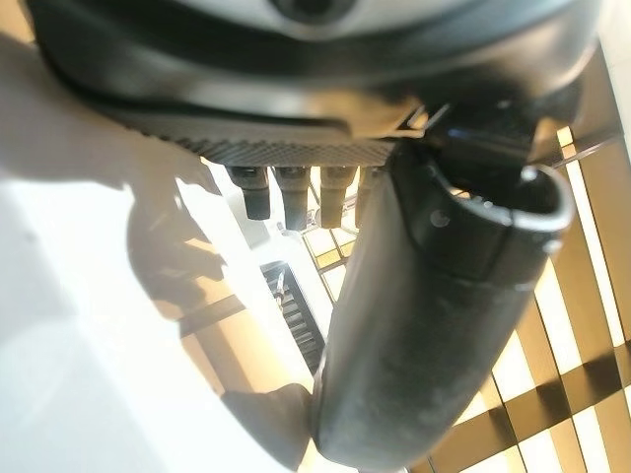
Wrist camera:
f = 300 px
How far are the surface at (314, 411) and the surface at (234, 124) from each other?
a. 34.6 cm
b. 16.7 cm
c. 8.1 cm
c.
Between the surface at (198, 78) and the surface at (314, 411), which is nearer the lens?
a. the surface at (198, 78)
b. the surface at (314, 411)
a.
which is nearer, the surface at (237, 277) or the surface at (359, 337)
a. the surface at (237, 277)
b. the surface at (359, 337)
b.
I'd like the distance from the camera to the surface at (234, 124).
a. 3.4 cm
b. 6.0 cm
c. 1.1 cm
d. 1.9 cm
b.
